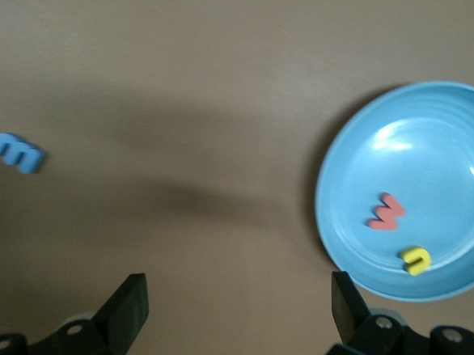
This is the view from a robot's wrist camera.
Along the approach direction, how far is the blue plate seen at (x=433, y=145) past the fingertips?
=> approx. 12.2 cm
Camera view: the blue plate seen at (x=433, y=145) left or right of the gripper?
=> right
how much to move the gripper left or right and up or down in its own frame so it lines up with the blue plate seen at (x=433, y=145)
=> 16.8 cm to the right; 6.1 cm up
